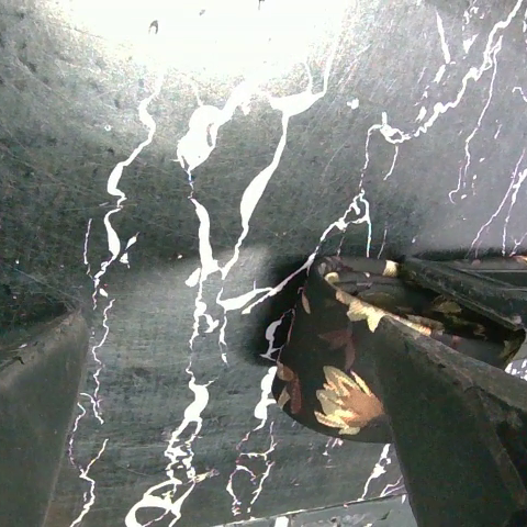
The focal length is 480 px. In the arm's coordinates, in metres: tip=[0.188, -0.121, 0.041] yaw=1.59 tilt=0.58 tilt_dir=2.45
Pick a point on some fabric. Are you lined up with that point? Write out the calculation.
Fabric: at (359, 290)
Going straight down, the gripper lands at: (198, 285)
Gap right in the image ≈ 0.055 m
Gap up in the image ≈ -0.003 m
Image right, in the arm's axes = (cos(yaw), sin(yaw)) = (cos(1.59), sin(1.59)) = (-0.019, 1.000)
Image up, in the arm's axes = (-sin(yaw), cos(yaw)) = (-1.000, -0.019)
Move = gap right × image right + gap up × image up = 0.055 × (-0.019, 1.000) + (-0.003) × (-1.000, -0.019) = (0.002, 0.055) m
Goal = tip + move = (0.188, -0.121) + (0.002, 0.055) = (0.190, -0.066) m
Length of the move = √(0.002² + 0.055²) = 0.055 m
Lined up (within 0.02 m)? 0.055 ≥ 0.02, so no
